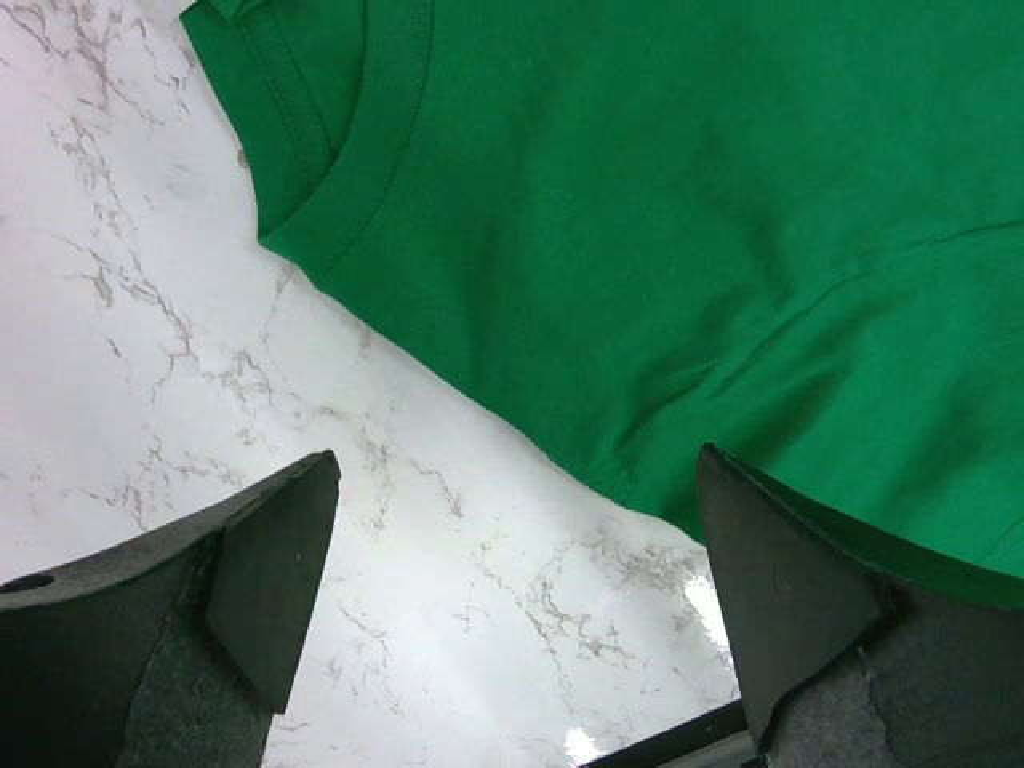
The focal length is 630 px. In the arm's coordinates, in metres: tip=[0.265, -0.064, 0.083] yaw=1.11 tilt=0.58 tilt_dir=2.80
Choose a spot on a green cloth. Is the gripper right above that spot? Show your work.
Green cloth: at (666, 228)
Going straight down, the gripper lands at: (531, 380)
Gap right in the image ≈ 0.043 m
Gap up in the image ≈ 0.051 m
Image right, in the arm's axes = (cos(yaw), sin(yaw)) = (cos(1.11), sin(1.11)) = (0.445, 0.896)
Image up, in the arm's axes = (-sin(yaw), cos(yaw)) = (-0.896, 0.445)
Move = gap right × image right + gap up × image up = 0.043 × (0.445, 0.896) + 0.051 × (-0.896, 0.445) = (-0.027, 0.061) m
Target = tip + move = (0.265, -0.064) + (-0.027, 0.061) = (0.238, -0.003) m
Length of the move = √((-0.027)² + 0.061²) = 0.067 m
Lined up (within 0.02 m)? 0.067 ≥ 0.02, so no
